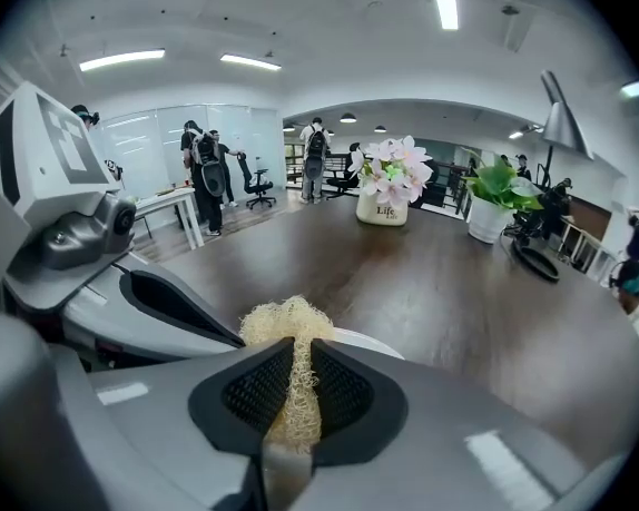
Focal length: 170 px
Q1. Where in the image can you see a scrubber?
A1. (284, 317)

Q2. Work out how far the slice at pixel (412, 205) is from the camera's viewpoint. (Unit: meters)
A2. not in frame

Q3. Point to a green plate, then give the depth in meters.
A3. not in view

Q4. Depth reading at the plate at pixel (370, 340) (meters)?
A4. 0.132

